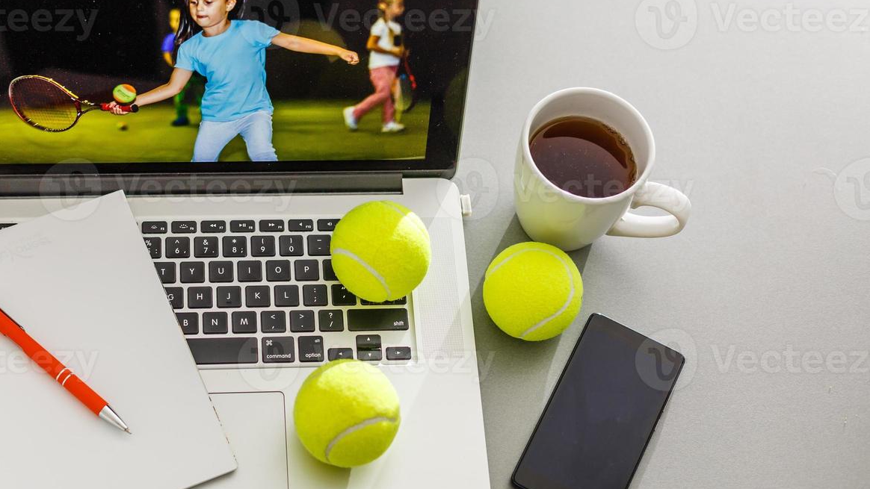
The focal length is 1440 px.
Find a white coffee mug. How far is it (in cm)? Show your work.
Location: (584, 211)
Endpoints: (524, 125), (667, 235)
Span in pixels = √((667 - 524)² + (235 - 125)²) = 180 px
Physical span ≈ 11.8 cm
Depth = focal length × physical span / span in pixels = 1440 × 11.8 / 180 = 94.4 cm
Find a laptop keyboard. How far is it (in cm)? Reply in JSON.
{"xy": [269, 293], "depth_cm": 94.1}
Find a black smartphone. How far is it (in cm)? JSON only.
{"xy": [598, 422], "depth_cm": 92.4}
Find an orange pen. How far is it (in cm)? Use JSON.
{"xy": [45, 359], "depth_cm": 90.5}
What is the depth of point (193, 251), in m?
0.954
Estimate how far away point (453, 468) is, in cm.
90.3
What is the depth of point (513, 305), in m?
0.923
